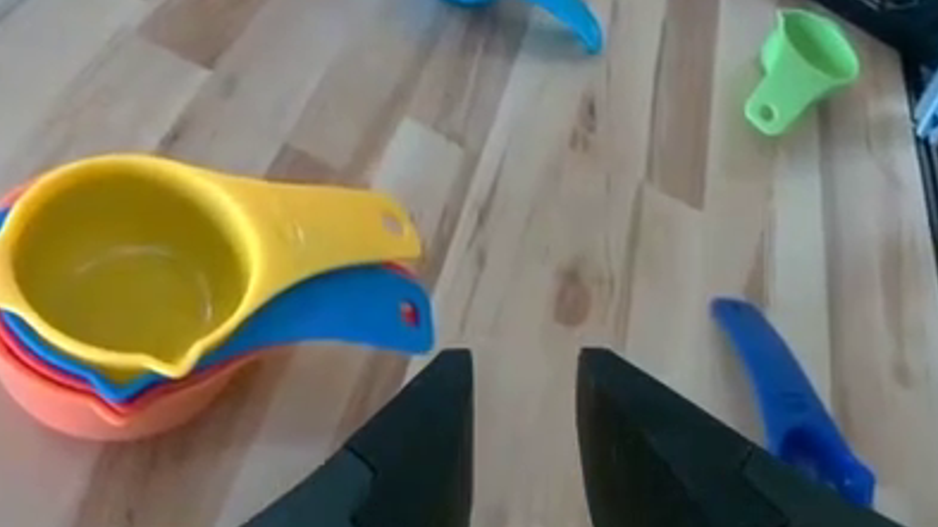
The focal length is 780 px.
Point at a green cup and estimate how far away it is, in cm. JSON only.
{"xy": [810, 63], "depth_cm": 53.2}
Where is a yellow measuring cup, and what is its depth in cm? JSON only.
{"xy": [149, 246], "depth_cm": 26.2}
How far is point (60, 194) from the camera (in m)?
0.23
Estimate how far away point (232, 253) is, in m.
0.25
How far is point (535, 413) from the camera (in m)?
0.33
